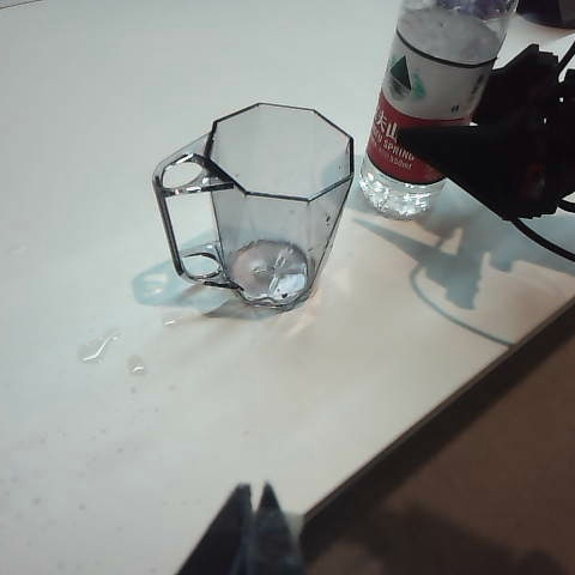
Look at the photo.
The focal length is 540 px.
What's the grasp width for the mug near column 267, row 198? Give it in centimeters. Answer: Approximately 10.1 cm
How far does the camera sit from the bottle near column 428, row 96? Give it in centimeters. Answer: Approximately 32.6 cm
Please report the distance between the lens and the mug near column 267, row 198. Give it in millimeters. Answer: Approximately 262 mm
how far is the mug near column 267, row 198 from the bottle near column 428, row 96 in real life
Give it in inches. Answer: Approximately 5.2 in
